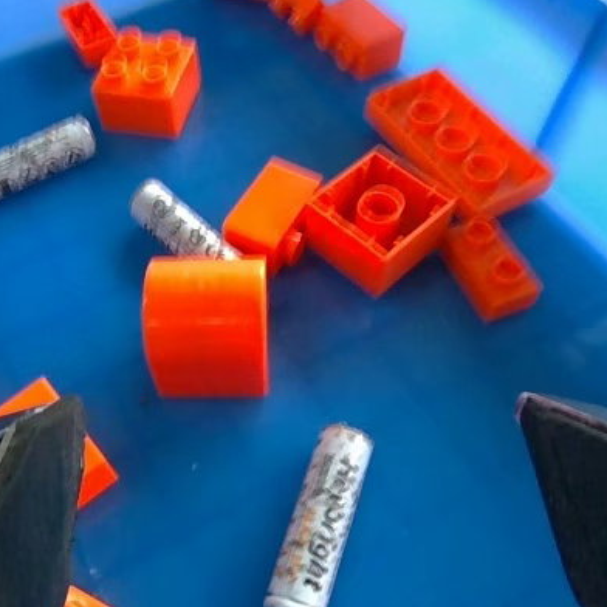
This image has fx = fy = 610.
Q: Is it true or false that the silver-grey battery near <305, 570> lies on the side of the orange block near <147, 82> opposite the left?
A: true
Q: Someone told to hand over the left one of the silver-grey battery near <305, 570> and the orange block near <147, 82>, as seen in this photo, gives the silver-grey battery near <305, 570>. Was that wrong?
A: yes
